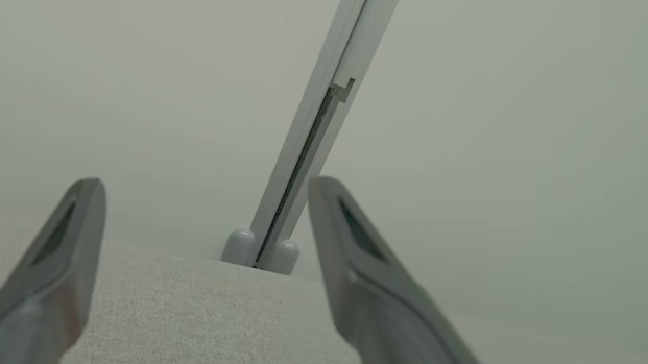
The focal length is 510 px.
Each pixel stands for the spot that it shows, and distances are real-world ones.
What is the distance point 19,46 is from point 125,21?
13.8 cm

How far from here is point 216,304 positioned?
0.37m

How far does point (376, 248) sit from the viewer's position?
0.09 m

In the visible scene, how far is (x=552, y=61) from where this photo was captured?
786 millimetres

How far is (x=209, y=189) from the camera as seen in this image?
0.72 m

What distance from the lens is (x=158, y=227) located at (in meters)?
0.72

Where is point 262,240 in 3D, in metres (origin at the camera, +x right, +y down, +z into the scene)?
(-0.095, 0.090, 0.784)

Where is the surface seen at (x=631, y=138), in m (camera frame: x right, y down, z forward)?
(0.466, -0.069, 0.879)

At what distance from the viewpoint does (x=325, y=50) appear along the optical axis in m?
0.69

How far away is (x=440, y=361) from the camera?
7.3 cm

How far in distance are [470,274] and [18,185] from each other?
721 mm

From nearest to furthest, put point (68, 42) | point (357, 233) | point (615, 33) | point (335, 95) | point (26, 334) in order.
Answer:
1. point (26, 334)
2. point (357, 233)
3. point (68, 42)
4. point (335, 95)
5. point (615, 33)

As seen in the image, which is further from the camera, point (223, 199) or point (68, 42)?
point (223, 199)

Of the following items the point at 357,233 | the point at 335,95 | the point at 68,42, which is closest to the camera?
the point at 357,233

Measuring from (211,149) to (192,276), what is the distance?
328mm

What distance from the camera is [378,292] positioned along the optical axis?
82mm

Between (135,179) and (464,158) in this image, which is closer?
(135,179)

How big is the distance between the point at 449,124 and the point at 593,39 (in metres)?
0.23

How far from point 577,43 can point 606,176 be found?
23.5 centimetres

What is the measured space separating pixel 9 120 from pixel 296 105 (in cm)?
38.6

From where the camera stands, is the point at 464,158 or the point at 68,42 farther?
the point at 464,158

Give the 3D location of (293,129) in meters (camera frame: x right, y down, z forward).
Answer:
(-0.043, -0.073, 0.721)

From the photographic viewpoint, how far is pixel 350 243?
9.1 cm
